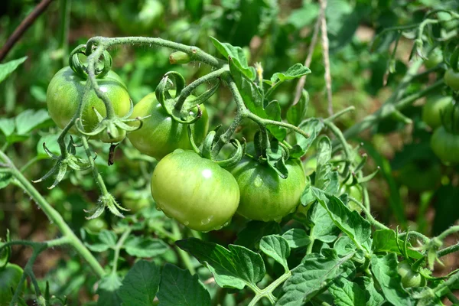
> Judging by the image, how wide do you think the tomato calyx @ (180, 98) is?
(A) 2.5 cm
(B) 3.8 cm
(B)
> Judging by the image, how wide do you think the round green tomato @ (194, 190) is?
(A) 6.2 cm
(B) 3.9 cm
(A)
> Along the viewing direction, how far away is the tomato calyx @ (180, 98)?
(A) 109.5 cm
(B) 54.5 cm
(B)
